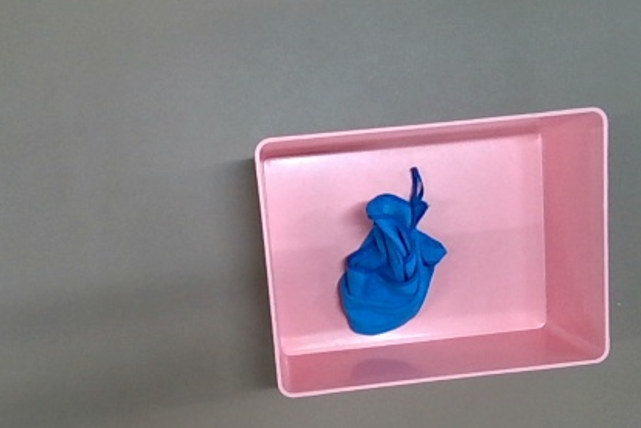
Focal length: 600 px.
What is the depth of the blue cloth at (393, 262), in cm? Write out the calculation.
True size ≈ 16.9 cm
Edges: (367, 334), (422, 185)
Size in the image = sqrt((422 - 367)^2 + (334 - 185)^2) = 159 px
Distance from the camera = focal length * true size / size in the image = 600 * 16.9 / 159 = 63.8 cm
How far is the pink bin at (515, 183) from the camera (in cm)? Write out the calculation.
True size ≈ 32.9 cm
Edges: (267, 268), (605, 236)
Size in the image = sqrt((605 - 267)^2 + (268 - 236)^2) = 340 px
Distance from the camera = focal length * true size / size in the image = 600 * 32.9 / 340 = 58.1 cm
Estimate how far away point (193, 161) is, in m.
0.620
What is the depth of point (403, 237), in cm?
60.4
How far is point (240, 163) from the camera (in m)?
0.622
